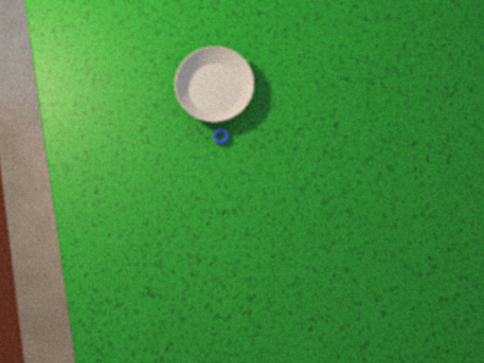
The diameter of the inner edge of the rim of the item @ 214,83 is 4 inches.
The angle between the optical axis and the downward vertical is 11°.
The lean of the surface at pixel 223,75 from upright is 89°.
